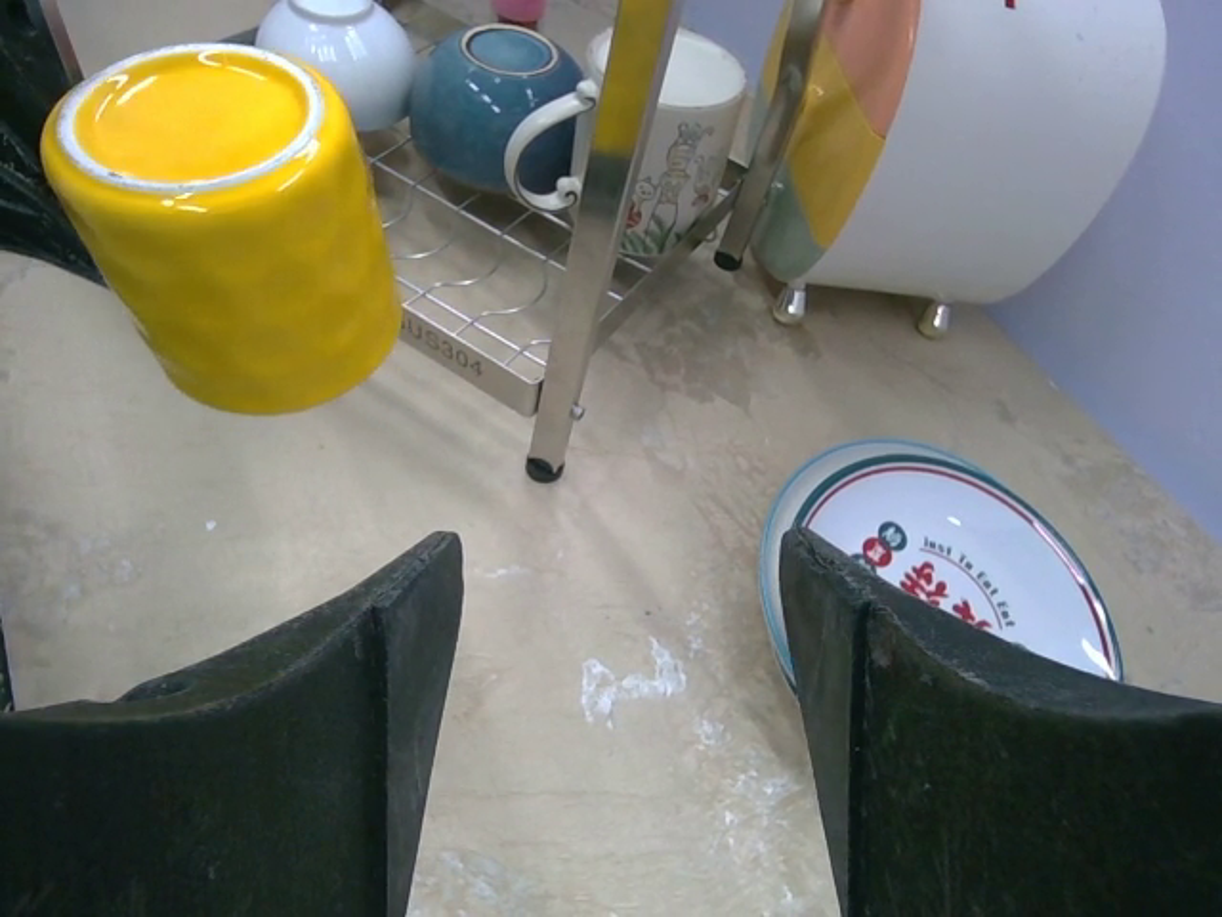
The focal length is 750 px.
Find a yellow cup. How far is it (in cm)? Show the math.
Location: (205, 167)
Endpoints: (113, 287), (364, 161)
Size in the image = √((364 - 113)² + (287 - 161)²) = 281 px
True size ≈ 8.1 cm
Distance = focal length · true size / size in the image = 750 · 8.1 / 281 = 21.6 cm
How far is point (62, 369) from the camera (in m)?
0.44
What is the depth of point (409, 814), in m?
0.11
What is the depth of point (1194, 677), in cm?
46.0
